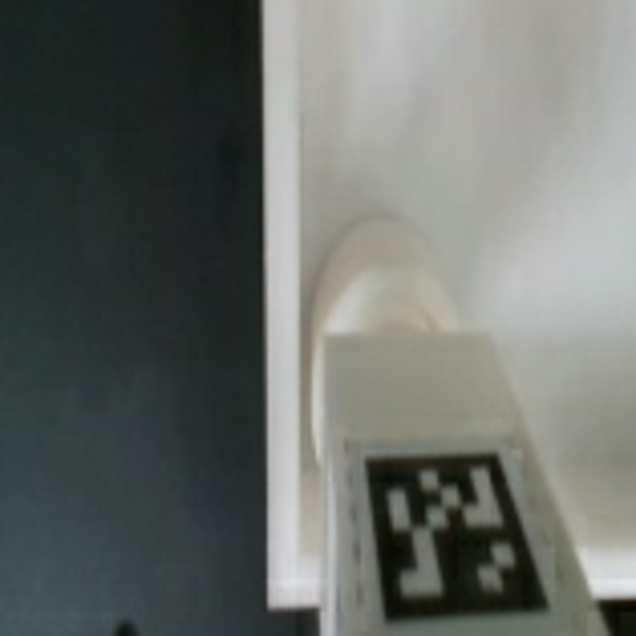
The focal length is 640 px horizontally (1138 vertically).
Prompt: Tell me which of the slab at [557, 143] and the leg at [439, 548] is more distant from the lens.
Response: the slab

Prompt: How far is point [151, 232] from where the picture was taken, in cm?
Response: 15.4 centimetres

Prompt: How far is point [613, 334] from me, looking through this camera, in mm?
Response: 155 millimetres

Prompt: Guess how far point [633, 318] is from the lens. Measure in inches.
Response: 6.1 inches

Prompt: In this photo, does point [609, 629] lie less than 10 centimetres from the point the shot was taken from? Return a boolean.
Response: false

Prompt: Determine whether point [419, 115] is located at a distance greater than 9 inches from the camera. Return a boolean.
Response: false

